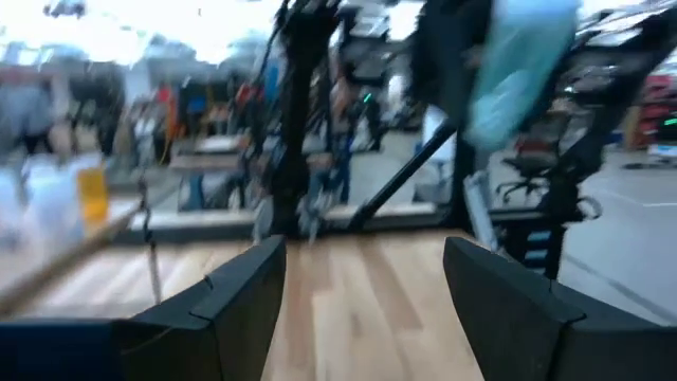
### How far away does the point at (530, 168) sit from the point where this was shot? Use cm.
~356.4 centimeters.

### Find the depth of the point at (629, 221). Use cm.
~291.4 centimeters.

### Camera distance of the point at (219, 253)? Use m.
~0.623 meters.

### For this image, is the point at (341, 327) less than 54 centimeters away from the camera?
Yes.

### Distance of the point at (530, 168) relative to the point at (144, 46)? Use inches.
~173.1 inches.

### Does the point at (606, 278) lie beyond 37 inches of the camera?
Yes.

